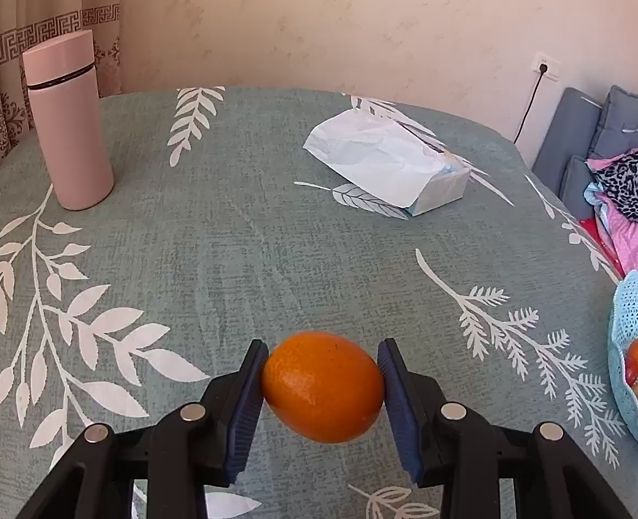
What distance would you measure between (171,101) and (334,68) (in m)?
0.71

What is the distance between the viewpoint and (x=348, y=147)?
29.8cm

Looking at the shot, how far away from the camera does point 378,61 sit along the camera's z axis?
0.93 metres

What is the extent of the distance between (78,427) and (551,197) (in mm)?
597

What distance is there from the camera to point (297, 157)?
35.5 cm

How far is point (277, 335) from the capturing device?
0.21m

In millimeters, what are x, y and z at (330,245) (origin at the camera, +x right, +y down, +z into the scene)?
(10, -11, 269)

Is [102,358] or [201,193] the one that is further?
[201,193]

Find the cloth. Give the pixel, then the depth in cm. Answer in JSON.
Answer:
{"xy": [229, 252], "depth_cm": 24.8}

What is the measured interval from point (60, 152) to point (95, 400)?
205 millimetres

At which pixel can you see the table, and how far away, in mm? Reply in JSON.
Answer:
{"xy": [272, 230], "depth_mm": 270}

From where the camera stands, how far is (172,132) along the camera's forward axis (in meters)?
0.35

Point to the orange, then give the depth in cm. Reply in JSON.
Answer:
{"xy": [324, 386], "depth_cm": 9.5}

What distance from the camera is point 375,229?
290 mm

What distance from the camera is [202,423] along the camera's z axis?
0.07 metres

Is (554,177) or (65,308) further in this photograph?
(554,177)

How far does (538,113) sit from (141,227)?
5.088 ft

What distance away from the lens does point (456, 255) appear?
0.29 m

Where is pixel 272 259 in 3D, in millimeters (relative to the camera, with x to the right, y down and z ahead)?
(-35, 0, 251)
